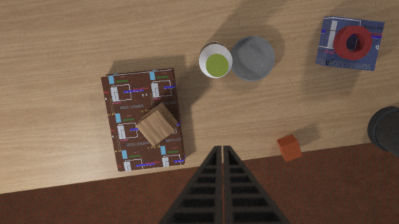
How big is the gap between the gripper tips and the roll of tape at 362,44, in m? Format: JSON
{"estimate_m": 0.43}

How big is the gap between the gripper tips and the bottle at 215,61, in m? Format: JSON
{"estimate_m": 0.24}

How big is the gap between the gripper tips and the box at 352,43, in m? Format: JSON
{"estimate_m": 0.44}

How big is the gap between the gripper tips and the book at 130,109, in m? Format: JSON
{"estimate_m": 0.40}

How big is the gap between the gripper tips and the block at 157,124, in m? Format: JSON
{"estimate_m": 0.35}

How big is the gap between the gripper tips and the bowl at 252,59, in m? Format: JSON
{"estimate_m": 0.40}

